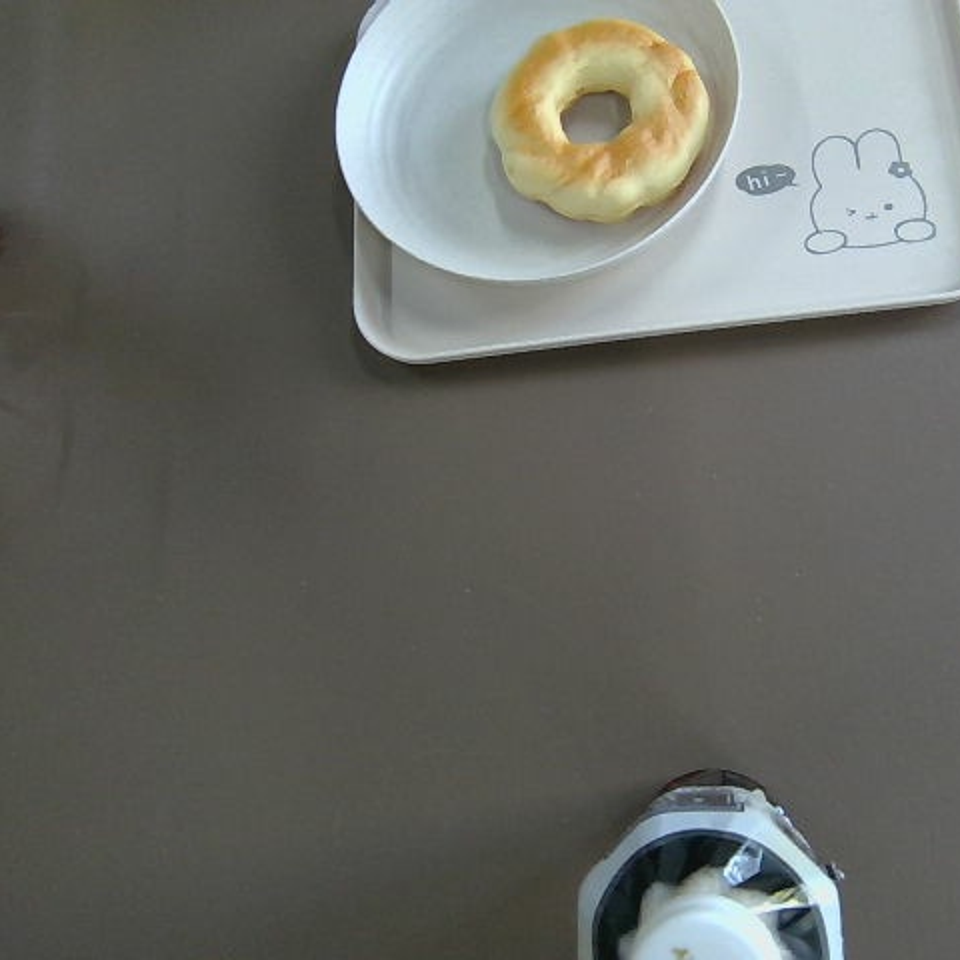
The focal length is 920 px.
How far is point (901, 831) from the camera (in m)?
0.36
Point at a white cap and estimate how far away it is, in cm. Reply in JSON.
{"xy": [705, 925], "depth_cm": 18.1}
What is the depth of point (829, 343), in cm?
42.4
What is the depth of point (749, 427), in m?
0.42
